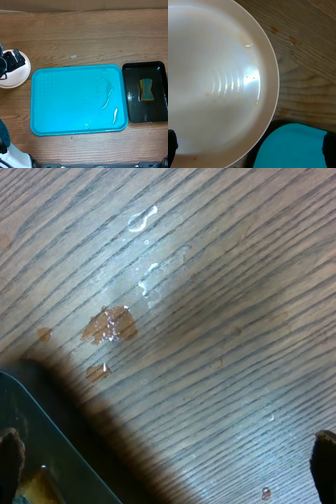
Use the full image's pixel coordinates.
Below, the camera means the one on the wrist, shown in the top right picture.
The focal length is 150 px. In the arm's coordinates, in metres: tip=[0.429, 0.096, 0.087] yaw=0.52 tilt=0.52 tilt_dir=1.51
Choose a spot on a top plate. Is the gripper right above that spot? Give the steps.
Top plate: pixel (188, 74)
Spot straight below the gripper: (226, 110)
Error right in the image ≈ -0.042 m
Error up in the image ≈ 0.042 m
Image right, in the arm's axes = (cos(yaw), sin(yaw)) = (cos(0.52), sin(0.52)) = (0.868, 0.497)
Image up, in the arm's axes = (-sin(yaw), cos(yaw)) = (-0.497, 0.868)
Move = error right × image right + error up × image up = -0.042 × (0.868, 0.497) + 0.042 × (-0.497, 0.868) = (-0.057, 0.016) m
Goal = tip + move = (0.429, 0.096) + (-0.057, 0.016) = (0.372, 0.112) m
Distance to move = √((-0.057)² + 0.016²) = 0.059 m
Lined up (within 0.02 m)? 0.059 ≥ 0.02, so no
